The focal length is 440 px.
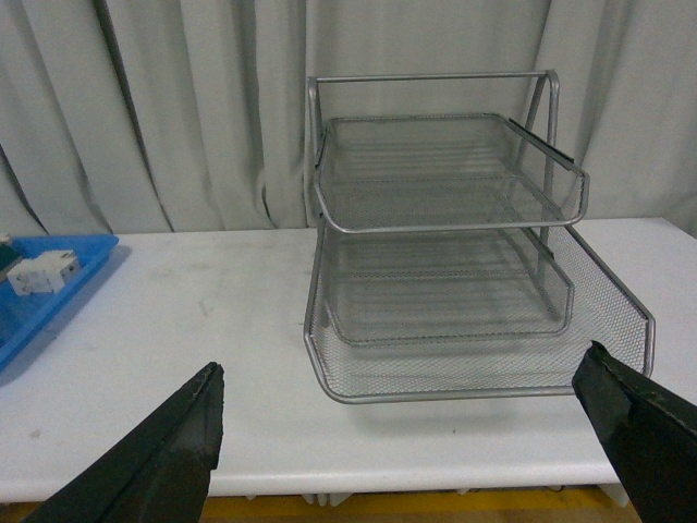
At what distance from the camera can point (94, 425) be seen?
1.381 feet

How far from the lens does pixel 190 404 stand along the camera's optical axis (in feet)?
0.27

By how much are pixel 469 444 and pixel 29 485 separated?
0.39 meters

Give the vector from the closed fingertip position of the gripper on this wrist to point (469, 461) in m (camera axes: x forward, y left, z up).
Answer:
(0.277, -0.098, -0.148)

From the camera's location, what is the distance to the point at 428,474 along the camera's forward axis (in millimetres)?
369

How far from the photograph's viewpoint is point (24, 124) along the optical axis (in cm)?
65.4

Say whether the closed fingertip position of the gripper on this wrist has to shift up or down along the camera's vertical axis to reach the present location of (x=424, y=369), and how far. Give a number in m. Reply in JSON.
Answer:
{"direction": "down", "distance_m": 0.057}

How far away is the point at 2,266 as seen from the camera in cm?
67.4

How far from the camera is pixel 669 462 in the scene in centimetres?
7.5

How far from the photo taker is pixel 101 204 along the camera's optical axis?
733 mm

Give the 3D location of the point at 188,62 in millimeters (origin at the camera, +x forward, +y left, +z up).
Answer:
(617, 229, 293)

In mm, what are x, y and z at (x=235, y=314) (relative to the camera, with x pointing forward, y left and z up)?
(572, 149, -63)

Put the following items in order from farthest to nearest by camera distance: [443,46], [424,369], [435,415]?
[443,46], [435,415], [424,369]

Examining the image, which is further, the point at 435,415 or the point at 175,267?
the point at 175,267

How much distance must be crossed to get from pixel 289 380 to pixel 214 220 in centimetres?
39.7

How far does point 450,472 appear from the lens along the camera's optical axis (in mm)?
370

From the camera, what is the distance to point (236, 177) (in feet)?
2.27

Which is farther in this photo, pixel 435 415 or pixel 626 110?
pixel 626 110

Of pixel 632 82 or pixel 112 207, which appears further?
pixel 112 207

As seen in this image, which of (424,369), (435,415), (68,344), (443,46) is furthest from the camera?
(443,46)

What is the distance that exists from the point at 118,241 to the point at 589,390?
0.75m

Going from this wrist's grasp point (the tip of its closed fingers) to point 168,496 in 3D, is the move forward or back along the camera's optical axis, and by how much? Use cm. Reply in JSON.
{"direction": "back", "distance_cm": 2.6}

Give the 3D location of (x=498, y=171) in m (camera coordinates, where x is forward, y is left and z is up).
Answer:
(0.744, -0.257, 0.164)

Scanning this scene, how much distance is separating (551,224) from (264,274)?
408 millimetres

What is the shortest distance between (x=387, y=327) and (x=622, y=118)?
19.19 inches

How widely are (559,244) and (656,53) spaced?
359 millimetres

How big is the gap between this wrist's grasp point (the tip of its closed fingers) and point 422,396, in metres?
0.22
